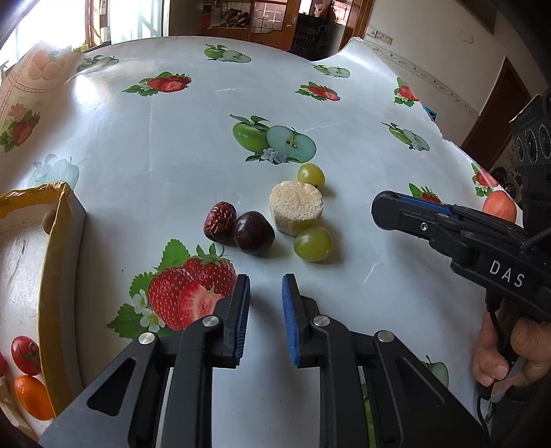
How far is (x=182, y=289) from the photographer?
12.4 cm

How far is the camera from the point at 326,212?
17.3cm

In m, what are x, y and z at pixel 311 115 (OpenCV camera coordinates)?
(0.062, -0.149, 0.255)

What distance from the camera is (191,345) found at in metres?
0.064

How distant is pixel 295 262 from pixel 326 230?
0.099ft

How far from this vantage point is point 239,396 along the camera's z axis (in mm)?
90

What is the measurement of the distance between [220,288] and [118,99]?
0.262 m

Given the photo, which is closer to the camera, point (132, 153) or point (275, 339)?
point (275, 339)

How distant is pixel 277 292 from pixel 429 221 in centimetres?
10.2

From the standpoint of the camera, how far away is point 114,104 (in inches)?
7.09

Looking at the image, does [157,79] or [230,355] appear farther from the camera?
[157,79]

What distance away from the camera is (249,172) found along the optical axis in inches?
7.13

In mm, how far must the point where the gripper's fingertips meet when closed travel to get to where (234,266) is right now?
23

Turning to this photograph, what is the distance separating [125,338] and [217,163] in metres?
0.156

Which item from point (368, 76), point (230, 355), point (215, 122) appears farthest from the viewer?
point (368, 76)

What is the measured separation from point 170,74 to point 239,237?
275mm

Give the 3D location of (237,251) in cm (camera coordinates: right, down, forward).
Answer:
(-1.9, 1.8, 14.4)

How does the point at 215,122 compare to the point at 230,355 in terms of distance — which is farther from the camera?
the point at 215,122

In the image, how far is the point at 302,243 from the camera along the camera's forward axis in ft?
0.455

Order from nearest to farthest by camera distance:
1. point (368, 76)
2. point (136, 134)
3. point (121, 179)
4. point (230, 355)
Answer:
point (230, 355), point (121, 179), point (136, 134), point (368, 76)

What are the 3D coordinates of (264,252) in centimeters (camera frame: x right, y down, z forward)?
(0.0, 1.8, 14.6)

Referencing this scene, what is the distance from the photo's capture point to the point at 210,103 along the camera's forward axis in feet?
0.710

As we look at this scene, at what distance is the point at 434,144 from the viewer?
286 millimetres

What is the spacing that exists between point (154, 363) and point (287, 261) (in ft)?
0.350

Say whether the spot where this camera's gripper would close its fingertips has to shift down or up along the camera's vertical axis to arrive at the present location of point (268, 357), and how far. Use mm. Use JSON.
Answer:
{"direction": "down", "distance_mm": 42}

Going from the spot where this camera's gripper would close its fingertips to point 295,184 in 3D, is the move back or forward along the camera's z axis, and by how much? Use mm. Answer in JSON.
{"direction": "forward", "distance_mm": 20}

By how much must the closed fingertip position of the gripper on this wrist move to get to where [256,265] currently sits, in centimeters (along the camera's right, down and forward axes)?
(-0.6, -0.8, 1.0)
